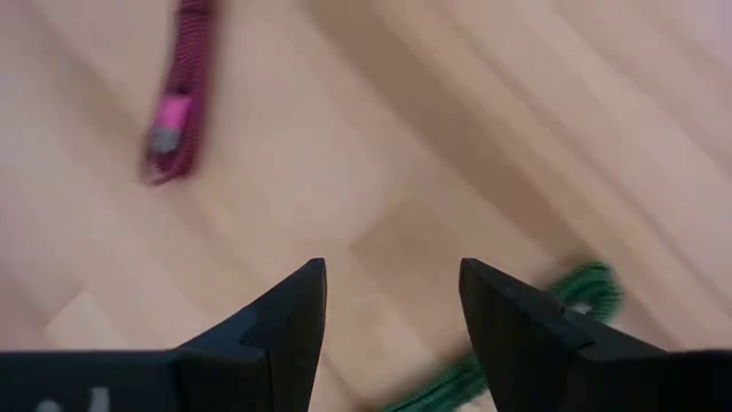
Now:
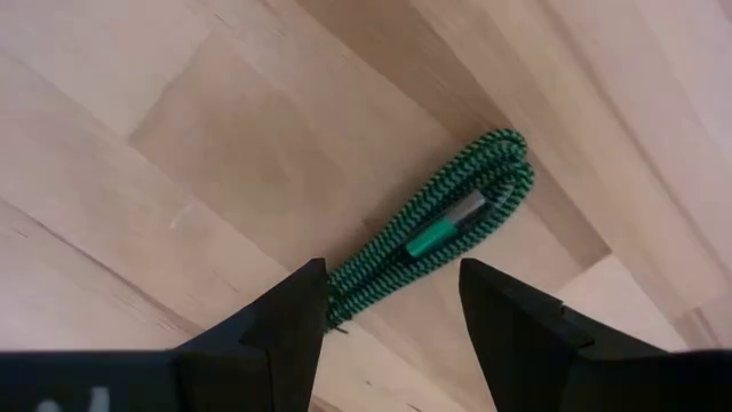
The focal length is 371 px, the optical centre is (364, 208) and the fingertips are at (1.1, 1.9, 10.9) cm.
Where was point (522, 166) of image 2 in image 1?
[612, 286]
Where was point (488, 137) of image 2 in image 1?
[585, 264]
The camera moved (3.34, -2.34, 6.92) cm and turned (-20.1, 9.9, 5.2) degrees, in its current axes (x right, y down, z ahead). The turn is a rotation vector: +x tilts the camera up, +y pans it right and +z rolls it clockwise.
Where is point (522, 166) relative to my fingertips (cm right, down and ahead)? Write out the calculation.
Match in image 1: (612, 286)
Lens distortion: small
With the camera's turn undone = (612, 286) rotated by (20.1, -9.9, -5.2) degrees = (527, 135)
Disparity in y = 135 − 166 = -31 px
Pixels from centre = 135 − 208 = -73 px
Depth = (focal length × move down − pixels from centre × move ahead) / disparity = (371 × (-2.34) − (-73) × 6.92) / (-31) = (-868.14 − (-505.16)) / (-31) = -362.98 / (-31) = 11.7 cm
Right of the camera = (x − centre x) × depth / focal length = (522 − 364) × 11.7 / 371 = 5.0 cm
Down from the camera = (y − centre y) × depth / focal length = (166 − 208) × 11.7 / 371 = -1.3 cm
Offset = (right, down, depth) − fingertips = (5.0, -1.3, 11.7) − (1.1, 1.9, 10.9) = (3.9, -3.2, 0.8) cm
Would the fingertips close on that exact spot? no
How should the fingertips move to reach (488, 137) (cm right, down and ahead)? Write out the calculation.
Match in image 1: (585, 264)
Lens distortion: small
With the camera's turn undone = (585, 264) rotated by (20.1, -9.9, -5.2) degrees = (506, 117)
Disparity in y = 117 − 137 = -20 px
Pixels from centre = 117 − 208 = -91 px
Depth = (focal length × move down − pixels from centre × move ahead) / disparity = (371 × (-2.34) − (-91) × 6.92) / (-20) = (-868.14 − (-629.72)) / (-20) = -238.42 / (-20) = 11.9 cm
Right of the camera = (x − centre x) × depth / focal length = (488 − 364) × 11.9 / 371 = 4.0 cm
Down from the camera = (y − centre y) × depth / focal length = (137 − 208) × 11.9 / 371 = -2.3 cm
Offset = (right, down, depth) − fingertips = (4.0, -2.3, 11.9) − (1.1, 1.9, 10.9) = (2.9, -4.2, 1.0) cm
Would the fingertips close on that exact spot? no
